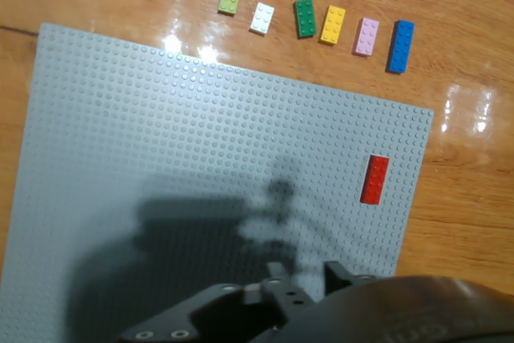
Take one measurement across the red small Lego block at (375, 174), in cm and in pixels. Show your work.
Real span ≈ 4.7 cm
Edges: (368, 203), (380, 157)
Span in the image = √((380 − 368)² + (203 − 157)²) = 48 px
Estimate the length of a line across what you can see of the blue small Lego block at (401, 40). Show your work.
Real span ≈ 4.8 cm
Edges: (395, 72), (405, 21)
Span in the image = √((405 − 395)² + (72 − 21)²) = 52 px
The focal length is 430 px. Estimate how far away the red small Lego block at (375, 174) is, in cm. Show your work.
Depth = focal length × real span / span in the image = 430 × 4.7 / 48 = 42.1 cm
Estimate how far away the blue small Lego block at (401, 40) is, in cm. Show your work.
Depth = focal length × real span / span in the image = 430 × 4.8 / 52 = 39.7 cm
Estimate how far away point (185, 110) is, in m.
0.405
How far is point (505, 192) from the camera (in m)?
0.459
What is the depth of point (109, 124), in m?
0.398
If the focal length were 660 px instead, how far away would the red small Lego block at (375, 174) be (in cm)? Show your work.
Depth = focal length × real span / span in the image = 660 × 4.7 / 48 = 64.6 cm
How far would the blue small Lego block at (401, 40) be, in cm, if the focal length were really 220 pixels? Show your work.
Depth = focal length × real span / span in the image = 220 × 4.8 / 52 = 20.3 cm
